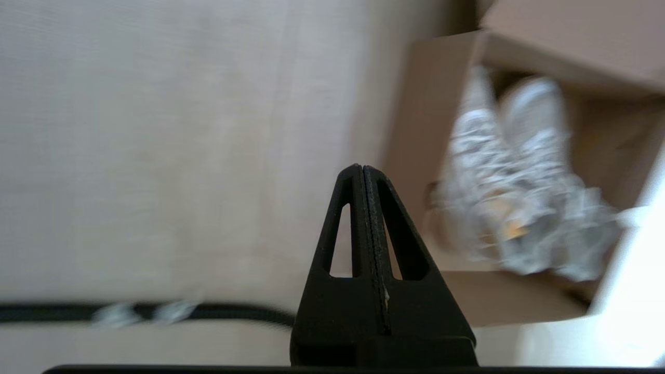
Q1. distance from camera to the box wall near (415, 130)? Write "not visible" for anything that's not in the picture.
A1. 36.8 cm.

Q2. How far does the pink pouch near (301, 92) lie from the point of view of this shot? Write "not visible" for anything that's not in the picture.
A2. not visible

